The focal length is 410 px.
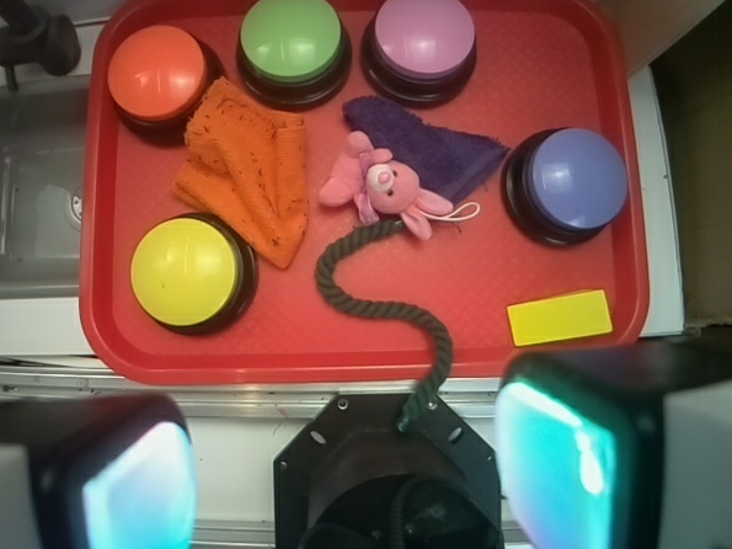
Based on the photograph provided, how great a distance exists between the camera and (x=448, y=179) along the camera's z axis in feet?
0.958

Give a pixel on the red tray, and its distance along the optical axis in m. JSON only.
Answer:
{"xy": [346, 347], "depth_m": 0.294}

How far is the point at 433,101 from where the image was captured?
30.2cm

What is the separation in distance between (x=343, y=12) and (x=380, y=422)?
31.1 centimetres

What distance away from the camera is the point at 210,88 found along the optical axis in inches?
10.18

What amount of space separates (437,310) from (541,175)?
0.118 metres

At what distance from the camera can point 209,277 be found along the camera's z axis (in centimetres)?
25.6

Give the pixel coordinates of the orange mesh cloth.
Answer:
[249,172]

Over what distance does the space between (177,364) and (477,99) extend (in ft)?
0.987

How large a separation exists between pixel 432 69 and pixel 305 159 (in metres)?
0.110

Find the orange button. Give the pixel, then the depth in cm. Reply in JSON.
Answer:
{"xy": [159, 75], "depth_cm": 26.5}

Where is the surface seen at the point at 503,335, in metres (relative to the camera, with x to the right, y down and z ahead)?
(0.101, 0.045, 0.301)

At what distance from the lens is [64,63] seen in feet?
0.967

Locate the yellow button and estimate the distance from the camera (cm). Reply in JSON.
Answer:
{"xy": [186, 271], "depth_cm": 25.4}

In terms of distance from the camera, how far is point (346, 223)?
298 millimetres

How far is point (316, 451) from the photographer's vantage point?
0.270 metres

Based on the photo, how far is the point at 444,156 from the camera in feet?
0.956

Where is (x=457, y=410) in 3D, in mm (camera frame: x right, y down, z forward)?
(66, 98, 293)
